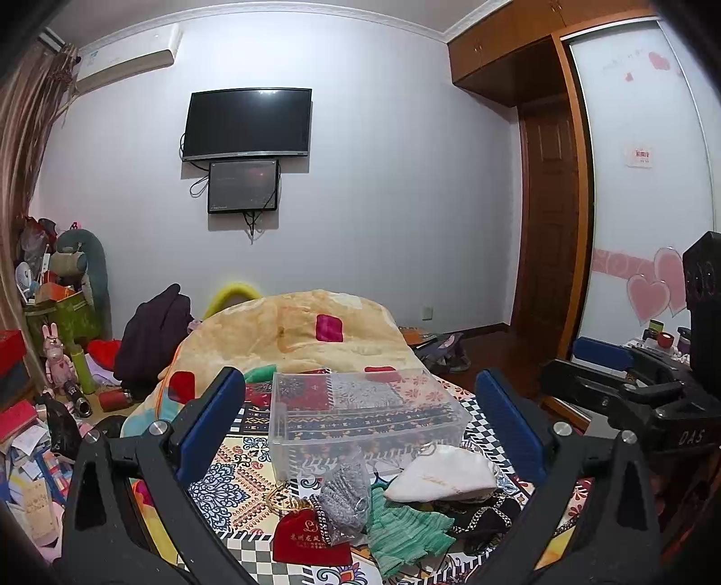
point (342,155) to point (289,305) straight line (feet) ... 3.6
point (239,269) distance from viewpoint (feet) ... 4.9
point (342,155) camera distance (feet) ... 5.0
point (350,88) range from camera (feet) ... 4.6
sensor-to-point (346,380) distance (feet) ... 1.4
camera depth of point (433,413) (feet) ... 1.4
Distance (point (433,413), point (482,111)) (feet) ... 7.6
